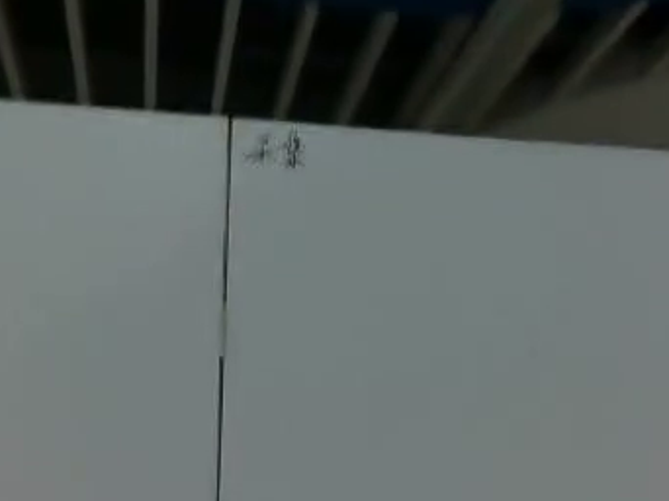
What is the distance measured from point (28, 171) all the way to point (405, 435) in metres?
0.348

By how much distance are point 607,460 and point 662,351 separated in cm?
10.1

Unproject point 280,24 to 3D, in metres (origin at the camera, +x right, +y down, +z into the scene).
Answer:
(-0.128, -0.532, 2.854)

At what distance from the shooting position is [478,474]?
0.893 m

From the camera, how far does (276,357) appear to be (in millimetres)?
888

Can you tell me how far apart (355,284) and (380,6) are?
1656 mm

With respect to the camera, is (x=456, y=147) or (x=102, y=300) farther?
(x=456, y=147)

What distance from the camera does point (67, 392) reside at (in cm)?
85.6

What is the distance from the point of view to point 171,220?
2.963ft

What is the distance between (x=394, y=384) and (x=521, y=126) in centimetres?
236.5

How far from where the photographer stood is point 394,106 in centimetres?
326.7

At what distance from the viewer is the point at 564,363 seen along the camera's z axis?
931mm

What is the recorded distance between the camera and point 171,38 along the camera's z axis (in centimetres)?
290.5

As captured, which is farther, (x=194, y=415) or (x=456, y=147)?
(x=456, y=147)

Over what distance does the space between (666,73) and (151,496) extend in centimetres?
239.7

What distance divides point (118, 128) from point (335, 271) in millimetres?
200

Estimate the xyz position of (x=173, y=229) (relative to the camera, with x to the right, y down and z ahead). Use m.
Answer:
(-0.122, -0.016, 0.901)

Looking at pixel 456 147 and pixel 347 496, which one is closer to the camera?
pixel 347 496

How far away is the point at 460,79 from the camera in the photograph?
2.705 m

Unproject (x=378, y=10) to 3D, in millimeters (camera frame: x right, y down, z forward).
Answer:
(90, -498, 2536)

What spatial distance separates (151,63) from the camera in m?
2.847
